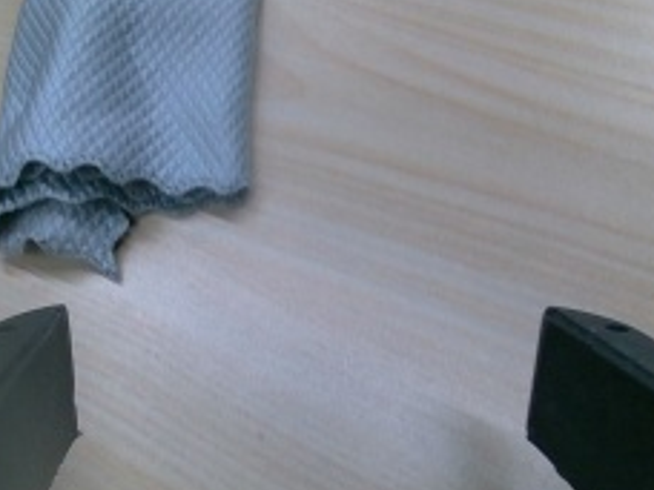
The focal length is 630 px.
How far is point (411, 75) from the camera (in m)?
0.166
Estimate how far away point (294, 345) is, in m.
0.140
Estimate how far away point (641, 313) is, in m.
0.131
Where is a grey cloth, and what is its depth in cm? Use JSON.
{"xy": [121, 136], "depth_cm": 14.9}
